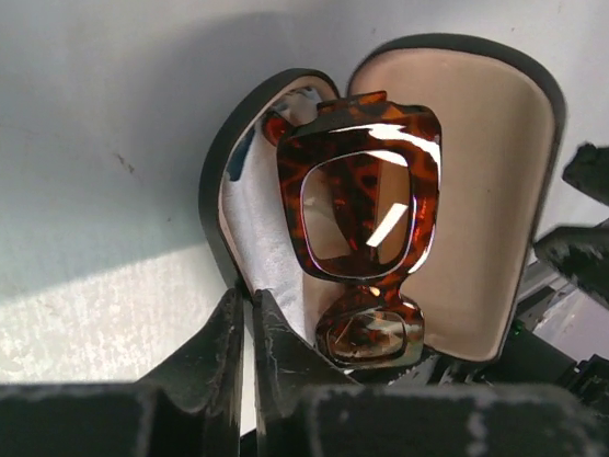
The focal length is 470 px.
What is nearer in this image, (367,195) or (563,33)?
(367,195)

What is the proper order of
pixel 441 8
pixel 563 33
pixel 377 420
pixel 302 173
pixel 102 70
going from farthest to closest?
pixel 563 33, pixel 441 8, pixel 302 173, pixel 102 70, pixel 377 420

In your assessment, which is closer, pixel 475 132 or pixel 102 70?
pixel 102 70

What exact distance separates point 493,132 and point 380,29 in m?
0.058

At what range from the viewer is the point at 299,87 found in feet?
0.449

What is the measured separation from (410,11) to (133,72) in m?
0.107

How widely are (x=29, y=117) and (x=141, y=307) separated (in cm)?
7.4

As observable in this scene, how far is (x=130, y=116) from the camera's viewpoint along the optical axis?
0.395ft

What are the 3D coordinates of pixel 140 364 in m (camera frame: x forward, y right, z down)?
(0.168, -0.061, 0.051)

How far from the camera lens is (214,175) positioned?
133mm

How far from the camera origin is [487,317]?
176 mm

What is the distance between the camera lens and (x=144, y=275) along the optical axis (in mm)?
149

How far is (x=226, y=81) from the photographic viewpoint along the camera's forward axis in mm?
135

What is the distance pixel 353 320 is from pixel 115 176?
9.8 centimetres

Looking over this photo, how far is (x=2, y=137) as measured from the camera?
101mm

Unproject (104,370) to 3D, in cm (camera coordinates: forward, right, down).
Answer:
(15.8, -7.1, 5.0)

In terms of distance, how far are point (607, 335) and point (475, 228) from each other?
2.202 feet

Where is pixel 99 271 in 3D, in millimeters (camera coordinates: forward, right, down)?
(136, -62, 13)

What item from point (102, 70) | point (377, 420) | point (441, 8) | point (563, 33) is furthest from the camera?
point (563, 33)

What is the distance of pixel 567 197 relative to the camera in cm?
42.0

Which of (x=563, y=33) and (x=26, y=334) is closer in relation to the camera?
(x=26, y=334)

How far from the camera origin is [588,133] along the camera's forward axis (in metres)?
0.370

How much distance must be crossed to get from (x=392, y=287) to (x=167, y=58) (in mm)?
103
